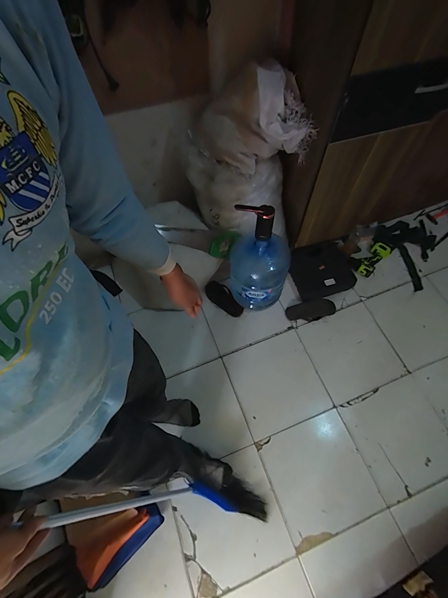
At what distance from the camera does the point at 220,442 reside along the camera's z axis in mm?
1177

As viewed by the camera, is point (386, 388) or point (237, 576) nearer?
point (237, 576)

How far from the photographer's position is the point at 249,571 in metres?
1.003

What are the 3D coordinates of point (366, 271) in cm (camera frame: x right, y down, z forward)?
(77.2, -14.8, 150.5)

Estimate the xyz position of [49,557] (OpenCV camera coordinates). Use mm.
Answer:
(-580, 857, 922)

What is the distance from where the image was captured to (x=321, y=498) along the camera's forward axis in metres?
1.101

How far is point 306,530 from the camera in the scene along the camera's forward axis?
104.8cm

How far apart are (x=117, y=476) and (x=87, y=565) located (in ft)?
2.348

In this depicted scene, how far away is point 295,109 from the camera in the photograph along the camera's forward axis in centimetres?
94.6

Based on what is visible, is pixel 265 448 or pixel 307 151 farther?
pixel 265 448

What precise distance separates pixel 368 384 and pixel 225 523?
2.744 feet

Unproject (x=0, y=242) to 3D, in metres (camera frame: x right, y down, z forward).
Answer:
(-0.141, -0.036, 0.175)

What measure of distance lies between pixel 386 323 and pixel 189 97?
1333mm

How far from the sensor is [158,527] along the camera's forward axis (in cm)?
106.1

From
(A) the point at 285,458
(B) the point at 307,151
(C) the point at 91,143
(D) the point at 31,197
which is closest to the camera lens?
(D) the point at 31,197

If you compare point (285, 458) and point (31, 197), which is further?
point (285, 458)

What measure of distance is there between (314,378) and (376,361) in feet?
1.037

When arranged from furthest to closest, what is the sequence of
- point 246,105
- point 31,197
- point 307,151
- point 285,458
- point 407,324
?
1. point 407,324
2. point 285,458
3. point 307,151
4. point 246,105
5. point 31,197

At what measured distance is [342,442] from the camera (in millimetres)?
1180

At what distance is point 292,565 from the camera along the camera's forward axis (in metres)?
0.998

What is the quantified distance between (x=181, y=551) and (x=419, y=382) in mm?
1214

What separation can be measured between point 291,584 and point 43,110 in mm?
1422

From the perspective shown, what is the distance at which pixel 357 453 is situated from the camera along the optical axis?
115.4 centimetres
